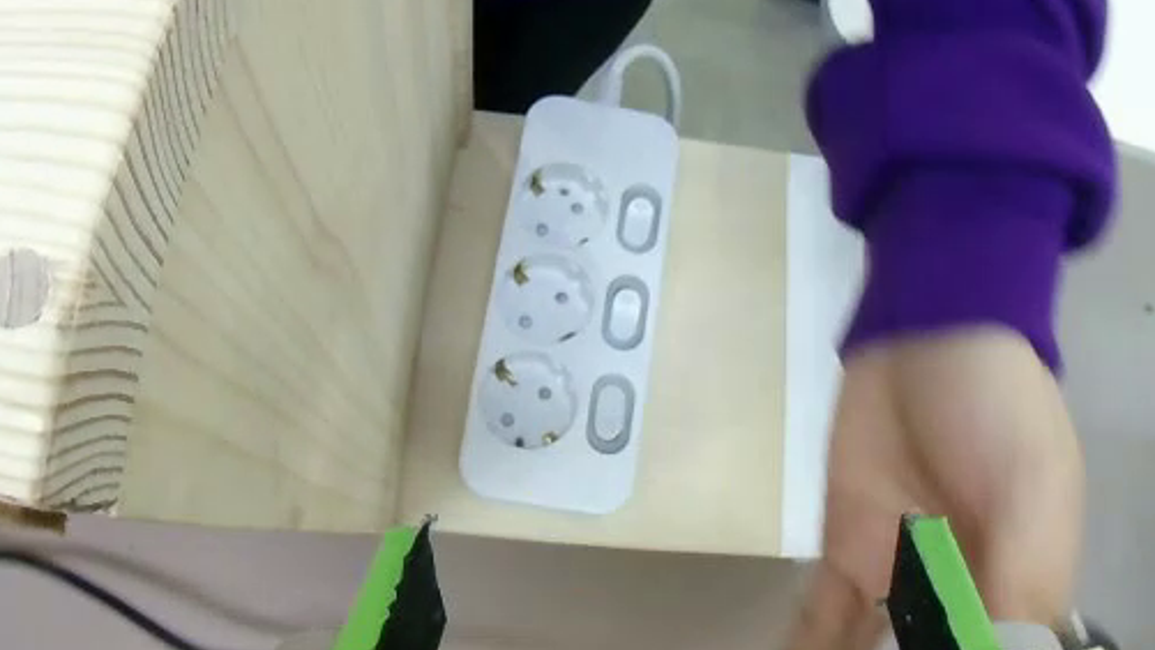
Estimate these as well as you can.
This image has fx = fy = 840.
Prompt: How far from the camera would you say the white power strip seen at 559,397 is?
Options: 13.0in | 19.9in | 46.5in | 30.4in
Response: 13.0in

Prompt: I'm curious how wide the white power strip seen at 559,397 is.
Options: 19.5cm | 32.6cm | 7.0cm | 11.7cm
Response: 7.0cm

